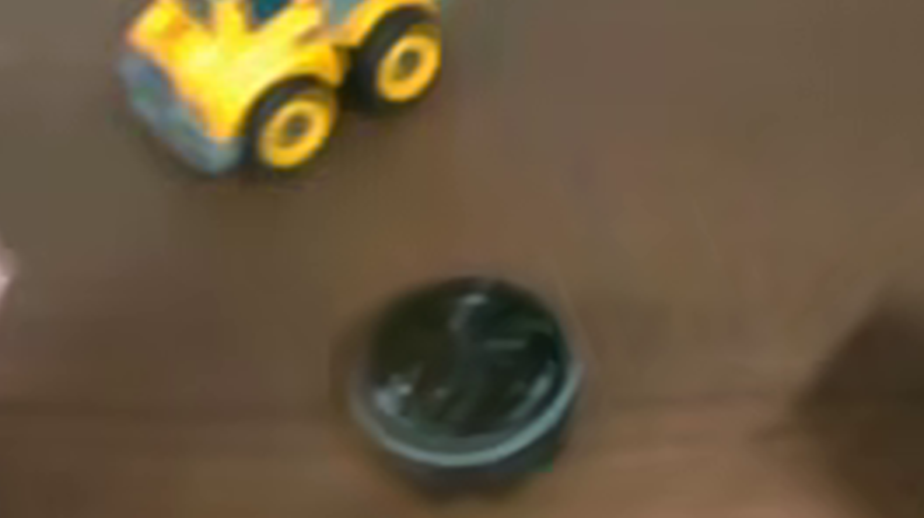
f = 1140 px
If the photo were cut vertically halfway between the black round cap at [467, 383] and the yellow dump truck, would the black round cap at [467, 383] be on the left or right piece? Right
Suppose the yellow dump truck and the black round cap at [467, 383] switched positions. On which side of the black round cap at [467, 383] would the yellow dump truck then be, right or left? Right
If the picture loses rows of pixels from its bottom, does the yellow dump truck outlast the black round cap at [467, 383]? Yes
